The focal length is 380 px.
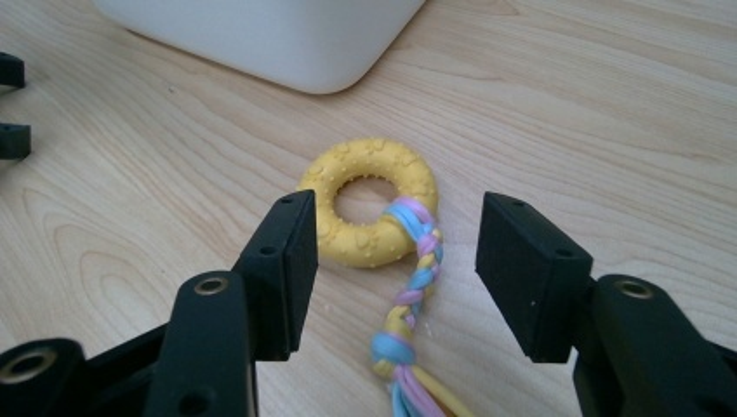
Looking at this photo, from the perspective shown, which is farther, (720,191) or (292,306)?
(720,191)

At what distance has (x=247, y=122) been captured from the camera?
23.7 centimetres

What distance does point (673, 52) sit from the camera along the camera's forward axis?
219mm

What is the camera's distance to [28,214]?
22.4 centimetres

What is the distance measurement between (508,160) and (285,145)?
125 millimetres

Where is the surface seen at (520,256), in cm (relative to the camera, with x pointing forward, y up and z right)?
(8.3, -1.1, 3.4)

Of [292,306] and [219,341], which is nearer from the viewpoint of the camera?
[219,341]

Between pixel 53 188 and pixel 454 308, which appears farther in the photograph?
pixel 53 188

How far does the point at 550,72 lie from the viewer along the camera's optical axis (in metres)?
0.224

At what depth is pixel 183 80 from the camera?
0.872 ft

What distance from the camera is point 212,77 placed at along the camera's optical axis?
0.864 ft

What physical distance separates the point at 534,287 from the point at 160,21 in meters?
0.281

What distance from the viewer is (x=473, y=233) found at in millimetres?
180

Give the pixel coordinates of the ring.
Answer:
[369, 204]

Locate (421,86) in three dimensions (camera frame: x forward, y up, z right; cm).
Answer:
(23.2, 7.5, 3.3)

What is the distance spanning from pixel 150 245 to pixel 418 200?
0.144m

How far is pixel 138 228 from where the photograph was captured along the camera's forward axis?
20.8 cm

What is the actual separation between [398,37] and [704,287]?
21.6 cm
